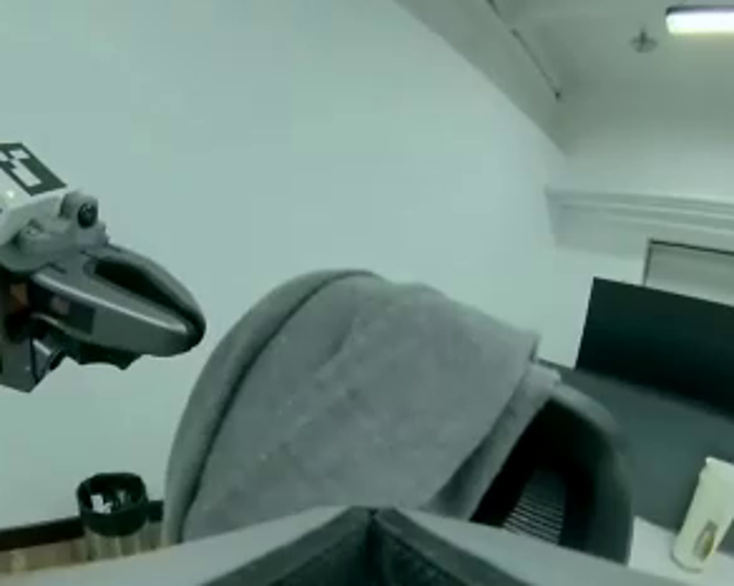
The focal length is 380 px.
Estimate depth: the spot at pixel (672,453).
I'd say 611 millimetres.
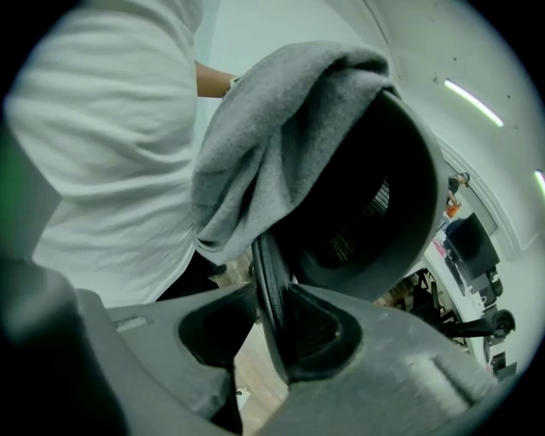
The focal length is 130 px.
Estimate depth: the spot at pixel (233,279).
I'd say 1050 millimetres.
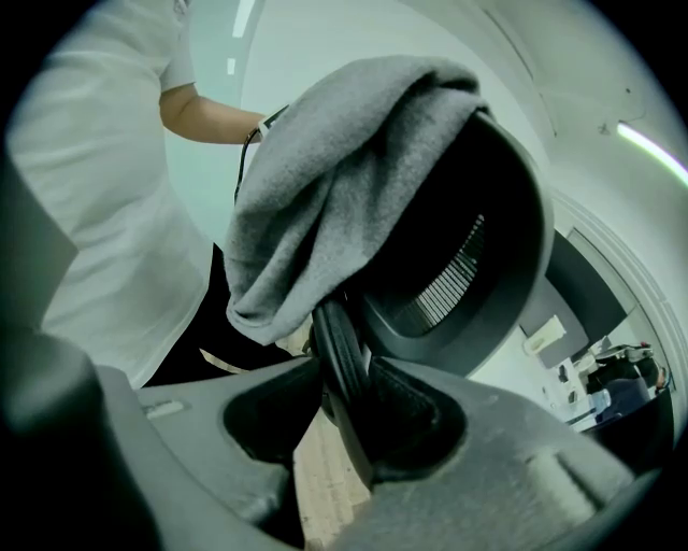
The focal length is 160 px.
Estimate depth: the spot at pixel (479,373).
I'd say 383 millimetres.
